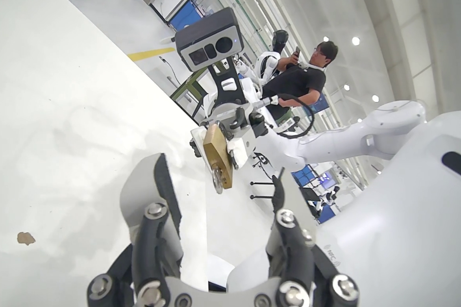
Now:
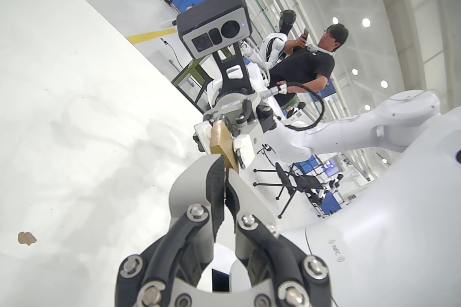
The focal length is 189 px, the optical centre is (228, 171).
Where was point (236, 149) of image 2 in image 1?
[229, 150]
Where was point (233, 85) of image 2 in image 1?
[228, 96]
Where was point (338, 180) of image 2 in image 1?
[335, 192]
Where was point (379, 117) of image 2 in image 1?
[368, 127]
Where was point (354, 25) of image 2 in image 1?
[344, 43]
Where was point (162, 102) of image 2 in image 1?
[160, 115]
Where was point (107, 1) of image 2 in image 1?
[108, 21]
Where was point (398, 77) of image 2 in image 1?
[389, 92]
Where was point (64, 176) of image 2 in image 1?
[64, 181]
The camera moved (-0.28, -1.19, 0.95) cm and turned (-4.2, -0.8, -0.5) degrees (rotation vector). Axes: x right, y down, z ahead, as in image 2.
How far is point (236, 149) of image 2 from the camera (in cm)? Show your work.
Match in image 1: (229, 150)
Lens distortion: small
With the camera's turn undone = (229, 150) rotated by (4.2, 0.8, 0.5) degrees = (232, 136)
Shift in y = 136 - 149 = -13 px
Pixels from centre = 136 - 171 = -35 px
Depth = (focal length * move down - pixels from centre * move ahead) / shift = (189 * (-1.19) - (-35) * 0.95) / (-13) = (-224.91 - (-33.25)) / (-13) = -191.66 / (-13) = 14.7 cm
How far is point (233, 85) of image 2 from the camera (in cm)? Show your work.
Match in image 1: (228, 96)
Lens distortion: small
With the camera's turn undone = (228, 96) rotated by (4.2, 0.8, 0.5) degrees = (231, 79)
Shift in y = 79 - 85 = -6 px, too small to triangulate
Estimated depth ≈ 25.4 cm
